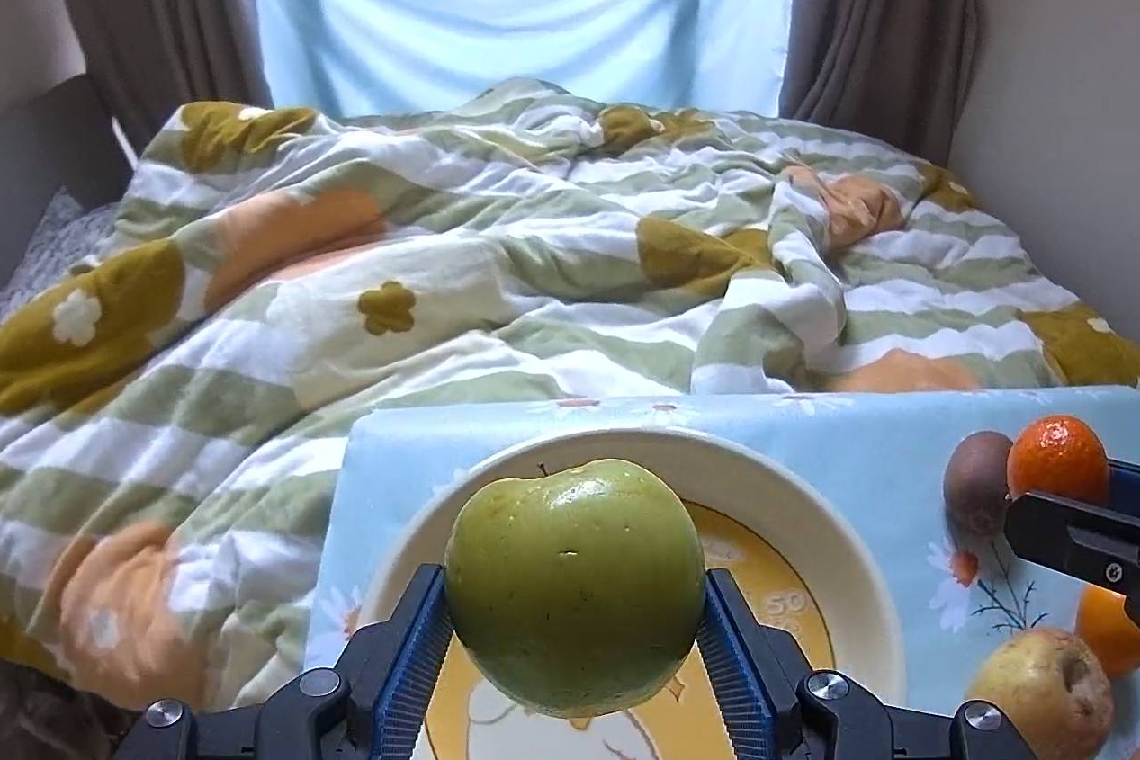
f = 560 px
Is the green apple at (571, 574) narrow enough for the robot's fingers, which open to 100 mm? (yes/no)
Yes.
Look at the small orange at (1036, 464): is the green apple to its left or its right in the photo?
Left.
